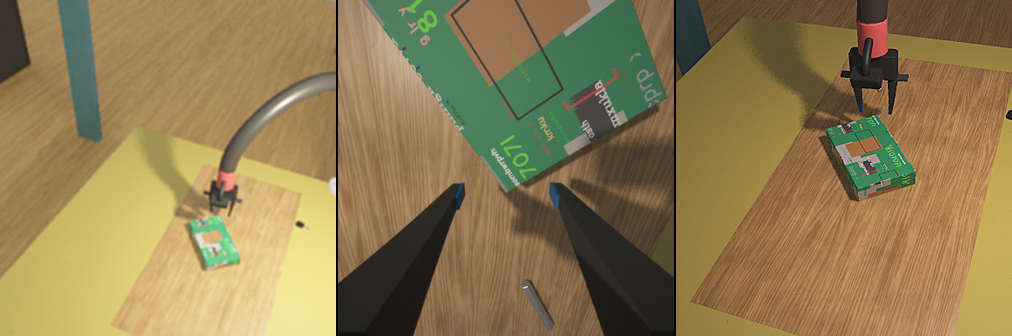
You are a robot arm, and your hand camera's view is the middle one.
Calculate the distance from the point at (359, 6) to the box at (527, 72). Measure in cm. Round it. Write numbers in words.
Answer: eleven centimetres
Is the point at (356, 101) nearer the camera than the box at (527, 72) is?
Answer: no
Measure the point at (609, 207) to the point at (572, 171), straight line. Measure in cm. Round it. Write numbers in words.
Answer: five centimetres
